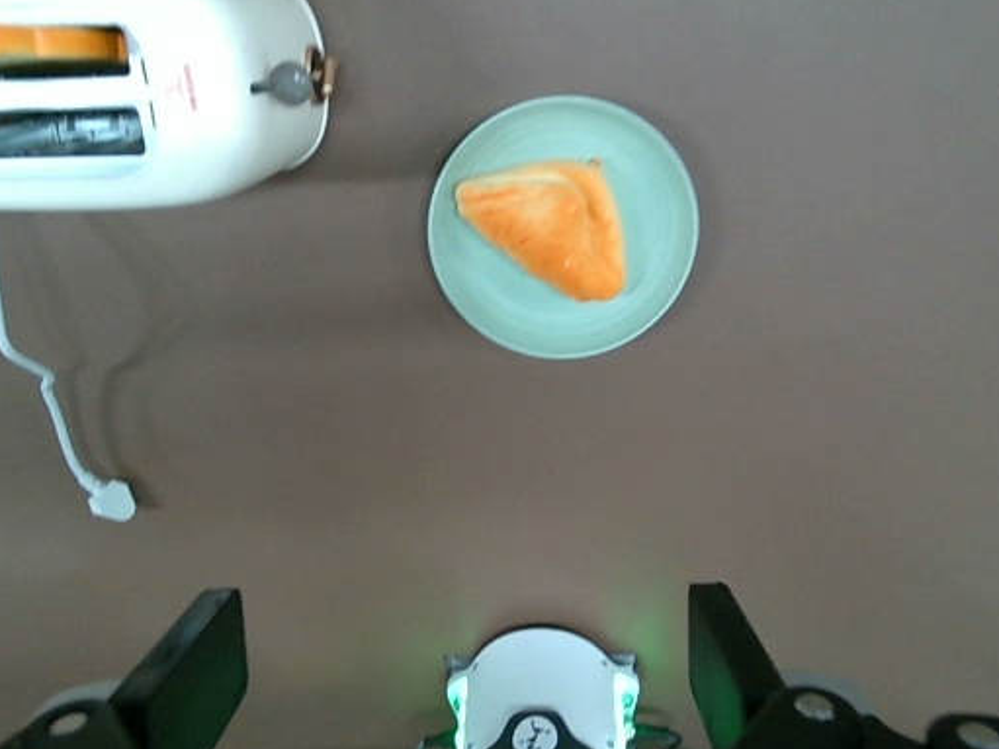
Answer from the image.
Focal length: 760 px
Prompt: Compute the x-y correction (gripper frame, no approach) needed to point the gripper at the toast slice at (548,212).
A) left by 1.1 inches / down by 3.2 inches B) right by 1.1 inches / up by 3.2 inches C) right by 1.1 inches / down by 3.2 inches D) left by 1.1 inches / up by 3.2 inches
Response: B)

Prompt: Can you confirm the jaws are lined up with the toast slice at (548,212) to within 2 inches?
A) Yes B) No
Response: B)

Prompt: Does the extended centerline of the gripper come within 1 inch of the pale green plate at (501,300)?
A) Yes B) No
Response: A)

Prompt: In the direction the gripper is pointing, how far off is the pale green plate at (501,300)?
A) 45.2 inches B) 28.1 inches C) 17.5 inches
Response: C)

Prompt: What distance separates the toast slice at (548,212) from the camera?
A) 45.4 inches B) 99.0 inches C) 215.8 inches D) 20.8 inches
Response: D)

